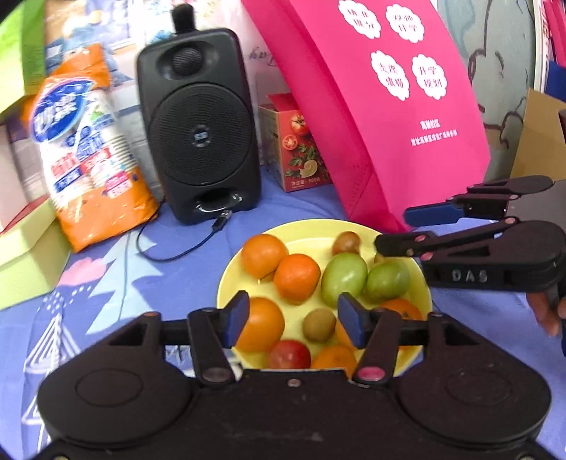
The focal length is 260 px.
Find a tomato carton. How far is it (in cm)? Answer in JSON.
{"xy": [292, 155], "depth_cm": 33.6}
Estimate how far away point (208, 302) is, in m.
0.230
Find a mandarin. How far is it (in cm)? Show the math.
Pixel: (297, 274)
Endpoints: (285, 299), (307, 255)
Apparent size = √((307 − 285)² + (299 − 255)²) = 49 px
Actual size ≈ 4.0 cm
Depth = focal length × actual size ÷ apparent size = 260 × 4.0 ÷ 49 = 21.2 cm
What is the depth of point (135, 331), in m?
0.075
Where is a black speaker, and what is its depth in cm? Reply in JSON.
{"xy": [197, 114], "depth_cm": 25.2}
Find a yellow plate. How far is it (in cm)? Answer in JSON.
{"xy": [311, 237], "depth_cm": 28.2}
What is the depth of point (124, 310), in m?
0.217
